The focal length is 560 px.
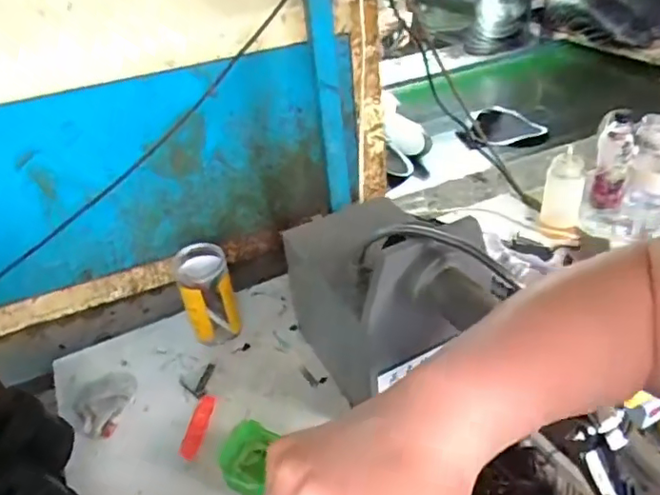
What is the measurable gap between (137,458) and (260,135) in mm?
650

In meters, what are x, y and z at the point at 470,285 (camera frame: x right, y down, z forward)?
(0.162, 0.043, 0.651)

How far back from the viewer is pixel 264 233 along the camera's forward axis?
4.173 ft

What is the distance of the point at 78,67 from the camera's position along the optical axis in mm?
1033

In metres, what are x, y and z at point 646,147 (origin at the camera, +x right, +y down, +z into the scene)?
(0.572, -0.182, 1.020)

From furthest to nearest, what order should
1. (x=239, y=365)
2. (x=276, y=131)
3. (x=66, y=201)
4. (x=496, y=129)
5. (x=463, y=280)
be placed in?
(x=496, y=129) > (x=276, y=131) > (x=66, y=201) > (x=239, y=365) > (x=463, y=280)

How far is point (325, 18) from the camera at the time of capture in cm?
95.5

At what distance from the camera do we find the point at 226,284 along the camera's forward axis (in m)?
0.98

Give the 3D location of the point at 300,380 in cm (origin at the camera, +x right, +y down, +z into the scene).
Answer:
(-4.8, 21.7, 91.9)

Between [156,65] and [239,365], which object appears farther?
[156,65]

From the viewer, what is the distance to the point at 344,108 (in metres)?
1.14

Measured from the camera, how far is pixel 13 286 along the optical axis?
1.12 m

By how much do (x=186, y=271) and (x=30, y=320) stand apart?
0.46 meters

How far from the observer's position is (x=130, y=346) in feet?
3.36

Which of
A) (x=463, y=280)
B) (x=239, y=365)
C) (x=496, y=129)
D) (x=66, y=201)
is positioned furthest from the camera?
(x=496, y=129)

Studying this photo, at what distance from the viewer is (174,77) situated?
1029 millimetres

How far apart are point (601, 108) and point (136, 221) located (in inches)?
66.48

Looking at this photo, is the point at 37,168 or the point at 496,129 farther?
the point at 496,129

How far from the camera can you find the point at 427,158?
5.678 feet

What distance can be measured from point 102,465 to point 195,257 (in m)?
0.34

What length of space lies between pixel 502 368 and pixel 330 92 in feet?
2.68

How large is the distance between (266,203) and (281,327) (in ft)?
1.11
